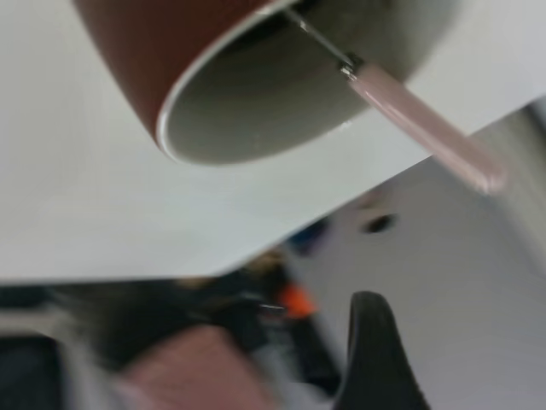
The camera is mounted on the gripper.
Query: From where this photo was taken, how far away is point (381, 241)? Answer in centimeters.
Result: about 153.2 cm
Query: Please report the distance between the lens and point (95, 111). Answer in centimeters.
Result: about 28.4 cm
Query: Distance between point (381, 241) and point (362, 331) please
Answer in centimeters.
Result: about 145.8 cm
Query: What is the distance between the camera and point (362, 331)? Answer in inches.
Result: about 4.1 in
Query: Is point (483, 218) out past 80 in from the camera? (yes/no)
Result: no
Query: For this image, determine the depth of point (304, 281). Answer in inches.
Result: about 64.8 in
